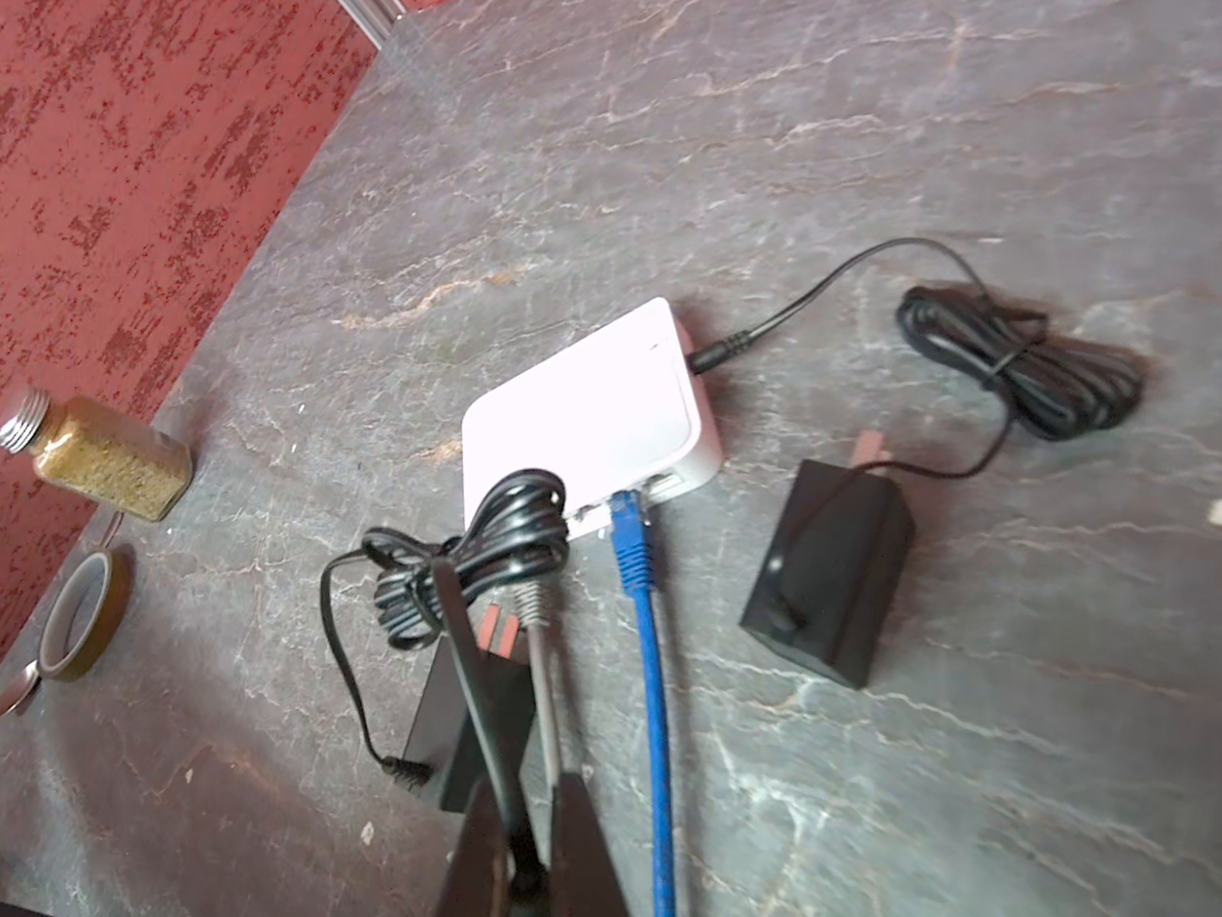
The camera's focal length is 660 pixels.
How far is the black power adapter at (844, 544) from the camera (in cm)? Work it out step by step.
Actual span: about 5.0 cm
Edges: (798, 664), (872, 474)
Apparent span = sqrt((872 - 798)^2 + (664 - 474)^2) = 204 px
Depth = focal length * actual span / apparent span = 660 * 5.0 / 204 = 16.2 cm
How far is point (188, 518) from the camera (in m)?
0.474
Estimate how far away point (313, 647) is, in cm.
33.1
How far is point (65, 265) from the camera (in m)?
0.585
